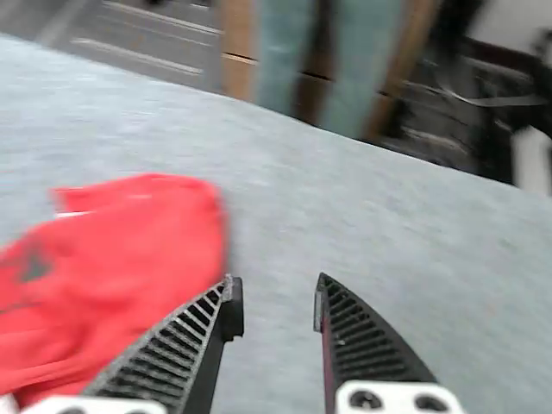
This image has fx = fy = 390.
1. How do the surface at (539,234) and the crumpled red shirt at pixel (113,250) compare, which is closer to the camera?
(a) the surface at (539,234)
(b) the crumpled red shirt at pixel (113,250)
(b) the crumpled red shirt at pixel (113,250)
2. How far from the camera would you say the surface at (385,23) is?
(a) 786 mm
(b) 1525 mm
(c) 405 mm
(a) 786 mm
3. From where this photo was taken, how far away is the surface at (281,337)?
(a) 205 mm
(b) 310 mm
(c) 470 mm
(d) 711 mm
(b) 310 mm
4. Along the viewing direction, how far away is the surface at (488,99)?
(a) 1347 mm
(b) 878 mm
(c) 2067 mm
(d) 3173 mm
(a) 1347 mm
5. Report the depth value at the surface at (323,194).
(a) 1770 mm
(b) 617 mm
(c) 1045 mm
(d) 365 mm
(d) 365 mm
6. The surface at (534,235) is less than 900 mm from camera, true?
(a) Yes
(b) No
(a) Yes
